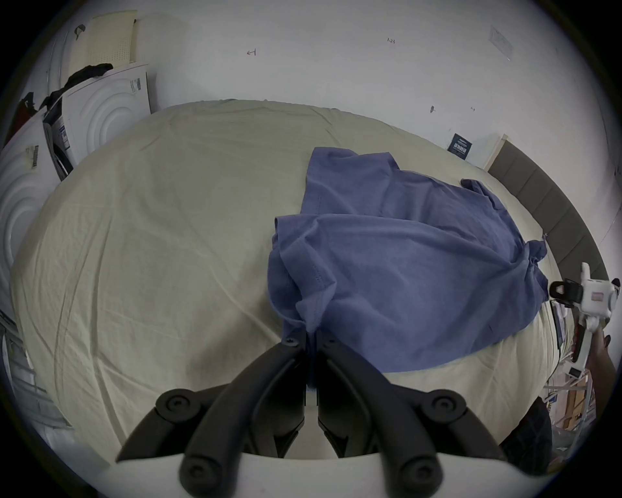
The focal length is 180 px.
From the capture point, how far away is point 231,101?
1.986ft

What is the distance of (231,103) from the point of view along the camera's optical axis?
1.848 ft

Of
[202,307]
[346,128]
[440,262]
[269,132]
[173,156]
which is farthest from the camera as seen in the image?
[346,128]

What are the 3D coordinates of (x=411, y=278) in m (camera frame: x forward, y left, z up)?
(0.170, -0.102, -0.030)

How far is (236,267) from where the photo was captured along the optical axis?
14.5cm

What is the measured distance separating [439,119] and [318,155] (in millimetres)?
1040

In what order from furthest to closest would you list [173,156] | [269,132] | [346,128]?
[346,128] > [269,132] > [173,156]

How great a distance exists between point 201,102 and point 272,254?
3.192ft

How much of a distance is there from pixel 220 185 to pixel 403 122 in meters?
1.050

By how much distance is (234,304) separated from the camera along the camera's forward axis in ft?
0.415

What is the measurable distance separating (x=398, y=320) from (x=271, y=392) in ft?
0.411

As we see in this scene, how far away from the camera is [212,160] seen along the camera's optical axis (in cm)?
23.7

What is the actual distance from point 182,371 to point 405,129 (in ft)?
3.989

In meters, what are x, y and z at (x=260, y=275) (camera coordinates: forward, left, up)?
(0.144, 0.041, -0.021)

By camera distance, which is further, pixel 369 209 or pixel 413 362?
pixel 369 209

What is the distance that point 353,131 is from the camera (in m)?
0.451

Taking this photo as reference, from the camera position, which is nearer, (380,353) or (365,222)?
(380,353)

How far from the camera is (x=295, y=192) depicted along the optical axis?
21.3 centimetres

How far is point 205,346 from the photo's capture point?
105mm

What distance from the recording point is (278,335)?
0.120 meters

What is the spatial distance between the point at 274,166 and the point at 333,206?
11.0 cm

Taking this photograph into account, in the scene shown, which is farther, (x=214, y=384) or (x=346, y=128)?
(x=346, y=128)

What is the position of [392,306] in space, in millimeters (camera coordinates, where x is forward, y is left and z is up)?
(148, -72, -50)
